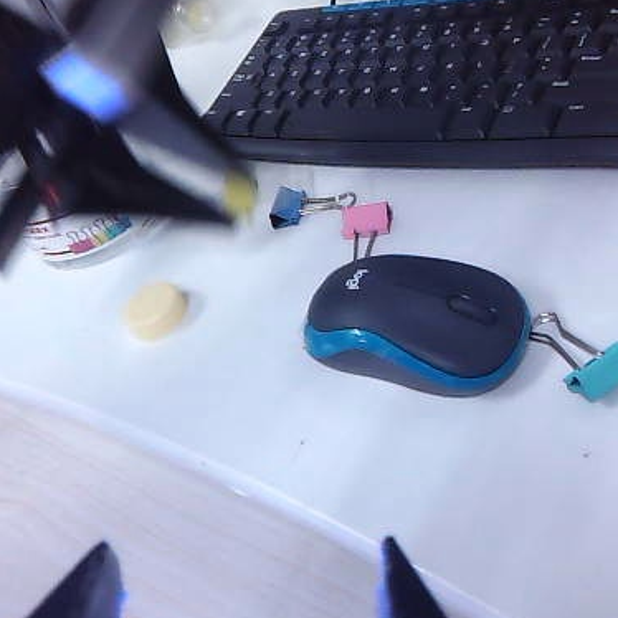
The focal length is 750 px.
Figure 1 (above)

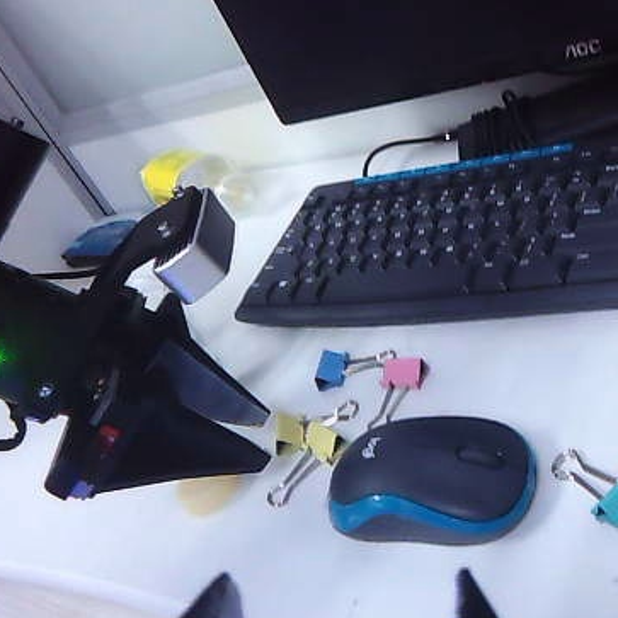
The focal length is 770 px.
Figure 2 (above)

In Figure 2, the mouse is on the right.
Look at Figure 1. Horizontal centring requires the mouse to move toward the left.
